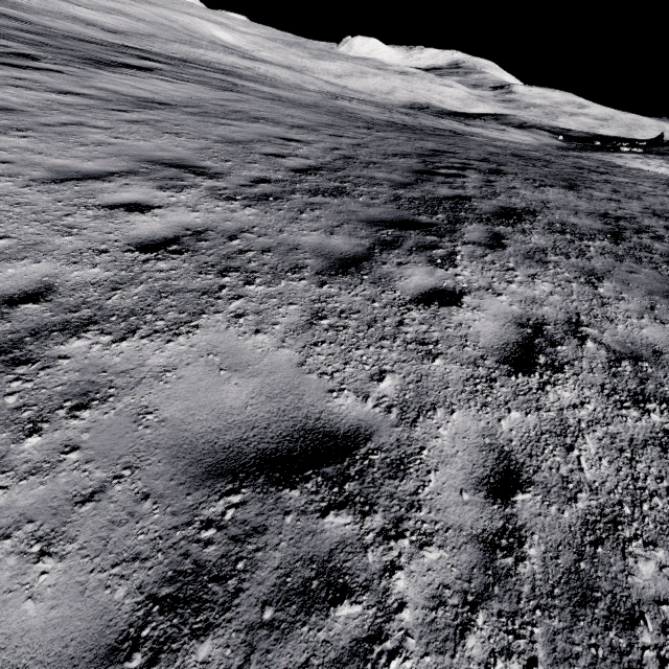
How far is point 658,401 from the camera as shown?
2975 mm

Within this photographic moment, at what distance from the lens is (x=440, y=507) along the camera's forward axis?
2086 millimetres

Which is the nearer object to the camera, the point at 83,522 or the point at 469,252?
the point at 83,522

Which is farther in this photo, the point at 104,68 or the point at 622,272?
the point at 104,68

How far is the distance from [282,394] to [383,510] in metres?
1.06

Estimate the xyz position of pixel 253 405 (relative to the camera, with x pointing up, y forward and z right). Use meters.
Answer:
(-0.52, 2.45, -0.59)

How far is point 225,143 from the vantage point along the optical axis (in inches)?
297

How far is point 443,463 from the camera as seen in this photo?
2.30 meters

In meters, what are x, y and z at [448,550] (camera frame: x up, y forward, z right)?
(-1.24, 1.92, 0.66)

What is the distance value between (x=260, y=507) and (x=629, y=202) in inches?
492

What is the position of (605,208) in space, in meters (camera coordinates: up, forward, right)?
(3.10, 8.24, 6.68)

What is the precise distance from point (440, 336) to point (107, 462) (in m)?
2.81

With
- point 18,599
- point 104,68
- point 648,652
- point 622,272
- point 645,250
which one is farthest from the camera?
point 104,68

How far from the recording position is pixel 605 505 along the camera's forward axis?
223 cm

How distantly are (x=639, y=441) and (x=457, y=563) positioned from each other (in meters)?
1.93

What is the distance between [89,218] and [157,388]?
2911mm

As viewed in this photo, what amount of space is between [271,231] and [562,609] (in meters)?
4.46

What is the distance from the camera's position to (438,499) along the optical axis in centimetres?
212

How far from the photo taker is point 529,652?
5.33ft

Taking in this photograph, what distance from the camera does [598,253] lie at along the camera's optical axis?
17.9ft

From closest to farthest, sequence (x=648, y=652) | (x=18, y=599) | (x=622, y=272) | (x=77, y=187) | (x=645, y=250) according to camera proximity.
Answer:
(x=18, y=599) < (x=648, y=652) < (x=77, y=187) < (x=622, y=272) < (x=645, y=250)

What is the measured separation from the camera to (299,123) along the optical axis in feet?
36.6

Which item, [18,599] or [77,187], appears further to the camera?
[77,187]
